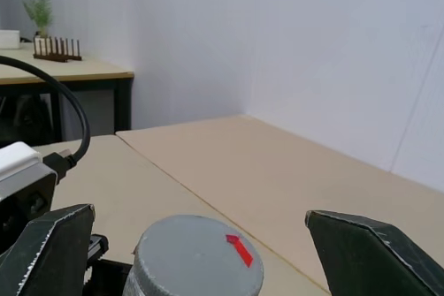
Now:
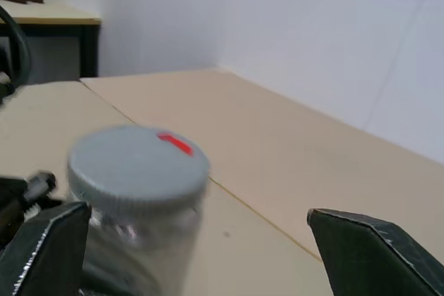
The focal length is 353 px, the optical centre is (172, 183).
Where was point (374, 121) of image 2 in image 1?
[401, 163]
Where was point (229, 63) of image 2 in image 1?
[254, 110]
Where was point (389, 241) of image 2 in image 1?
on the gripper
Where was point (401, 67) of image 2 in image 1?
[422, 111]
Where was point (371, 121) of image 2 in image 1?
[398, 163]
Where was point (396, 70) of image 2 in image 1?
[418, 113]
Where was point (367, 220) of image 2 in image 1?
on the gripper
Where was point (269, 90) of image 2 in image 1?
[294, 135]
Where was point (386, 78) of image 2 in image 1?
[408, 121]
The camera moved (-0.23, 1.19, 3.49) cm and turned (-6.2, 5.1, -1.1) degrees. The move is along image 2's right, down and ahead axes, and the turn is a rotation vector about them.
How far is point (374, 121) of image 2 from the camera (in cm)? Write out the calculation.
Same point in image 1: (401, 163)
Lens distortion: small
With the camera's turn undone = (401, 163) rotated by (6.2, -5.1, 1.1) degrees = (362, 130)
Parallax in x = 362 - 374 = -12 px
Pixels from centre = 362 - 172 = 190 px
Depth = (focal length * move right - pixels from centre * move ahead) / parallax = (353 * (-0.23) - 190 * 3.49) / (-12) = (-81.19 - 663.1) / (-12) = -744.29 / (-12) = 62.0 cm
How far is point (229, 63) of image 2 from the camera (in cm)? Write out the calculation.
Same point in image 1: (254, 110)
Lens distortion: small
With the camera's turn undone = (254, 110) rotated by (6.2, -5.1, 1.1) degrees = (225, 72)
Parallax in y = 72 - 63 = 9 px, too small to triangulate
Depth: about 83.7 cm
